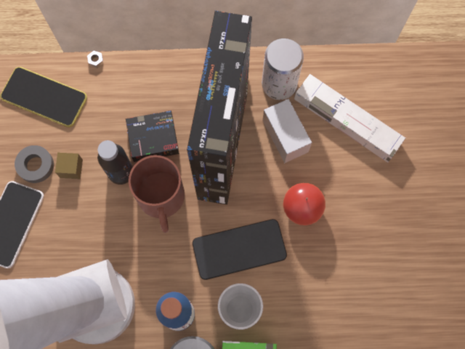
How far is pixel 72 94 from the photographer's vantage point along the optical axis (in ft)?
3.948

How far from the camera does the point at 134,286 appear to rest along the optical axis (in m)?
1.118

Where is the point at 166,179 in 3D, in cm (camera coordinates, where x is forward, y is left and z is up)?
(116.5, 11.7, -0.8)

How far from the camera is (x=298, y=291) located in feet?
3.665

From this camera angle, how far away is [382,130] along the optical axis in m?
1.159

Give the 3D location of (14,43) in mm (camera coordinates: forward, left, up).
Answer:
(1949, 651, 389)

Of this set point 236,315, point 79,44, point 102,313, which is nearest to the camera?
point 102,313

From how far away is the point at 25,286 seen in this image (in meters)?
0.595

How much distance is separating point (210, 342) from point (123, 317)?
17.7 cm

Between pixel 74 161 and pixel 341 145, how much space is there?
47.6 cm

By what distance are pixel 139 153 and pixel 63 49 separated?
0.832 meters

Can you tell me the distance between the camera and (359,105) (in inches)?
47.56

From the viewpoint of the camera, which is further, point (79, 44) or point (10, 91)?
point (79, 44)

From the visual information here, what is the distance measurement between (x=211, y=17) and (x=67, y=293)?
3.704ft

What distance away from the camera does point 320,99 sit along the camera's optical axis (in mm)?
1175

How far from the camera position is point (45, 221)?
114.8cm

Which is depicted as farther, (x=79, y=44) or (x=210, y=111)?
(x=79, y=44)
